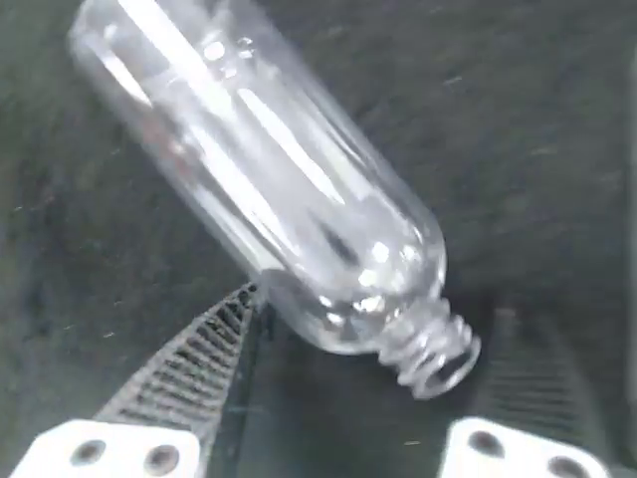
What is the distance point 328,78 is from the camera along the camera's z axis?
0.124 m

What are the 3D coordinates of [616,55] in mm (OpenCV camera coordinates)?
(69, -41, 103)

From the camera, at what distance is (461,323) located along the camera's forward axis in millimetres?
127

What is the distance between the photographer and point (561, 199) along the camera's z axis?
11.0 centimetres

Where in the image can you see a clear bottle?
(269, 190)

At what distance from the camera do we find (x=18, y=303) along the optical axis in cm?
15.8

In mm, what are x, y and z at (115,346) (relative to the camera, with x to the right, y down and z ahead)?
(-64, 36, 149)

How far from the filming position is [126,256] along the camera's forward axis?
14.4 centimetres

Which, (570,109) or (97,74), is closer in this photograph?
(570,109)

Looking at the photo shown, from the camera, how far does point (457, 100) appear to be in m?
0.114

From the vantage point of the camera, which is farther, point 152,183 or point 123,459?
point 152,183

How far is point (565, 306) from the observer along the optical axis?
0.114m

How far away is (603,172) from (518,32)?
3.9cm

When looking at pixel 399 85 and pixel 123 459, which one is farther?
pixel 399 85

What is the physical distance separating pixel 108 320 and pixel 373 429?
91 millimetres

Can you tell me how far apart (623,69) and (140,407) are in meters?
0.132

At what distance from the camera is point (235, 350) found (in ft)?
0.391

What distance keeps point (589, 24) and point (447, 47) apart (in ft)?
0.103
